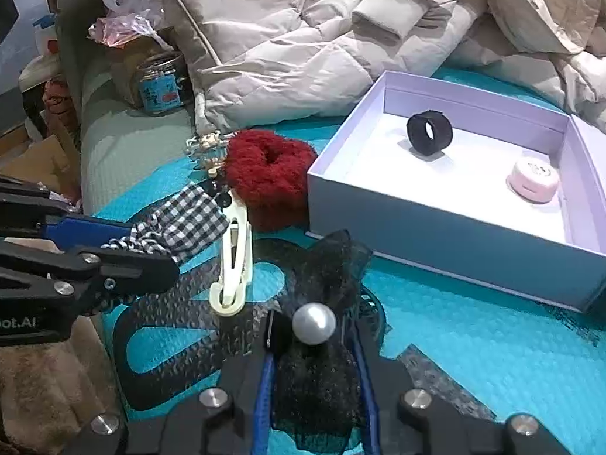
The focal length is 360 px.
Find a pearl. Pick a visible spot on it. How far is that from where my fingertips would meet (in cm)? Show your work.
Where the fingertips would meet: pixel (315, 332), depth: about 12.9 cm
Pearl: pixel (313, 321), depth: about 9.4 cm
Ahead = object depth - fingertip depth = 9.4 - 12.9 = -3.5 cm
Right of the fingertips: about -0.1 cm
Down from the fingertips: about -1.3 cm
Straight-line distance = sqrt(ahead^2 + right^2 + down^2) = sqrt((-3.5)^2 + (-0.1)^2 + (-1.3)^2) = 3.7 cm
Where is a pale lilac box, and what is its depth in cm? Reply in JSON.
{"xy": [446, 213], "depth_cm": 21.0}
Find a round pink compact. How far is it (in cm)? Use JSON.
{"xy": [534, 179], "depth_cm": 28.5}
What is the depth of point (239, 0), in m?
0.408
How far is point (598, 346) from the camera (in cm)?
18.8
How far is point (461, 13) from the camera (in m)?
0.361
